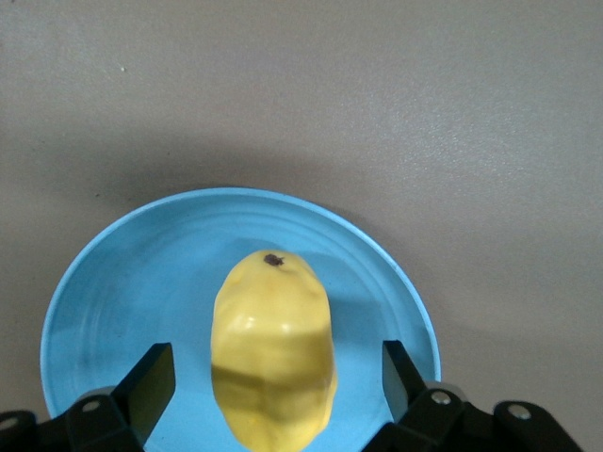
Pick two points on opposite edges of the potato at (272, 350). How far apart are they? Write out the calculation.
True span ~ 4.7 cm
Endpoints: (211, 350), (334, 350)
Apparent span = 334 - 211 = 123 px
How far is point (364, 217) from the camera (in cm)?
18.1
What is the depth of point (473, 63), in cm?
16.8
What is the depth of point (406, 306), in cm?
17.0
